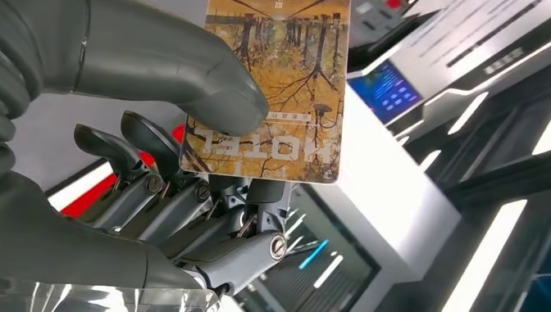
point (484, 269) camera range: 2515 mm.
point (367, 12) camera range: 1243 mm.
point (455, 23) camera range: 5944 mm.
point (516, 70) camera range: 5416 mm.
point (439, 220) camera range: 3489 mm.
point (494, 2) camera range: 5520 mm.
